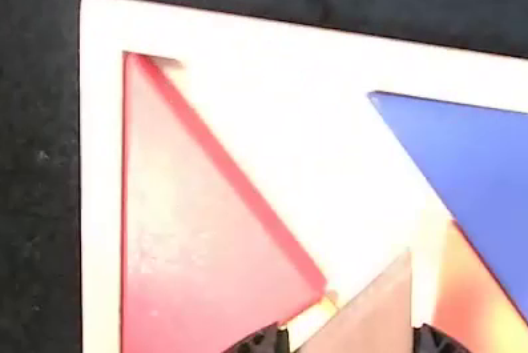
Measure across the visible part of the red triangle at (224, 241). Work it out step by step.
Physical span ~ 4.5 cm
Edge pixels: (120, 240), (297, 242)
Span in the image = sqrt((297 - 120)**2 + (242 - 240)**2) = 177 px
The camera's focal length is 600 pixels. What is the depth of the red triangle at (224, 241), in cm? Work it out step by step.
Distance from the camera = focal length * physical span / span in the image = 600 * 4.5 / 177 = 15.3 cm
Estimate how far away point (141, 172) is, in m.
0.148
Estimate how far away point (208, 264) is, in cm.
15.4
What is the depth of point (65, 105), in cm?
15.3
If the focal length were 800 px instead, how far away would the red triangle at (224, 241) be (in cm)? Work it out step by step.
Distance from the camera = focal length * physical span / span in the image = 800 * 4.5 / 177 = 20.3 cm
